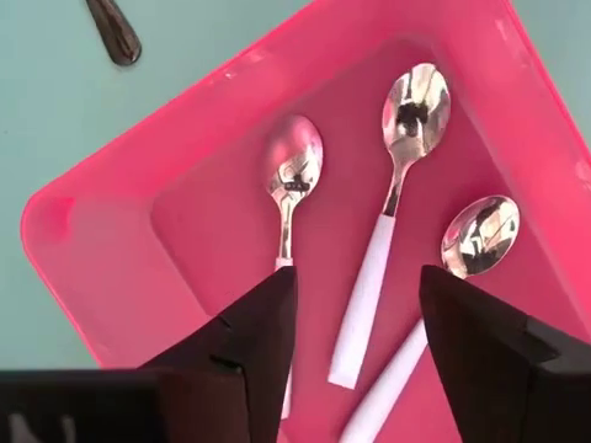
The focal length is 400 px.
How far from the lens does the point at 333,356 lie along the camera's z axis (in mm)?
197

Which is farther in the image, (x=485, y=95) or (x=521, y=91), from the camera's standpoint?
(x=485, y=95)

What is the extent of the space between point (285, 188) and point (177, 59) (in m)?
0.084

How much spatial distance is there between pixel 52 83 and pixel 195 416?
23.1 cm

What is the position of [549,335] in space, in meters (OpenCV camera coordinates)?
(0.044, 0.020, 0.066)

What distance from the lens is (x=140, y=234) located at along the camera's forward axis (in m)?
0.208

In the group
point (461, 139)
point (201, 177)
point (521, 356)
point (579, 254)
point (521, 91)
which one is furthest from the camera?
point (201, 177)

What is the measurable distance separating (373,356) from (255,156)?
11.6 centimetres

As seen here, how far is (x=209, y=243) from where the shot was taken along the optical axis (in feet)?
0.695

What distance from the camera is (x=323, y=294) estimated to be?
0.658 ft

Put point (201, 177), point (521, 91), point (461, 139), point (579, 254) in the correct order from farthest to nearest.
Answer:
point (201, 177) > point (461, 139) > point (579, 254) > point (521, 91)

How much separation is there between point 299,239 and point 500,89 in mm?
111

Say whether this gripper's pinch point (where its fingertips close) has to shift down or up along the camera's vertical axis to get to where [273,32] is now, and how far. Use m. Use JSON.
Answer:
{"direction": "up", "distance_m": 0.080}

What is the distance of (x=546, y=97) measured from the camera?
120 mm

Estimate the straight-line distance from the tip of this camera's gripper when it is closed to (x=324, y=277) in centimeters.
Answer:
9.3

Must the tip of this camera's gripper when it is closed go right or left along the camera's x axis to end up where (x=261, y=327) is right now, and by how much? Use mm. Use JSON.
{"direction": "left", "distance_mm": 26}

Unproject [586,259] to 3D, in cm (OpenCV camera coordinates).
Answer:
(12.0, 1.5, 15.5)

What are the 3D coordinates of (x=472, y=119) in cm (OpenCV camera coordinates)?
(8.2, -4.7, 18.0)

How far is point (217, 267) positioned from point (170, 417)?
17.9cm

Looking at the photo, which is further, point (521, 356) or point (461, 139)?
point (461, 139)

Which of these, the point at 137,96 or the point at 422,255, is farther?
the point at 137,96

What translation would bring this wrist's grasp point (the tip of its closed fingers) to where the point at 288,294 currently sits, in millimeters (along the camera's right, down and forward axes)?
(-21, -4, -19)

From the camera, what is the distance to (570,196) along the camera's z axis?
0.459ft

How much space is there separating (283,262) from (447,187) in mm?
87

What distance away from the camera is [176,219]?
0.214 m

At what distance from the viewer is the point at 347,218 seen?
19.6 cm

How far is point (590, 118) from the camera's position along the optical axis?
17.3cm
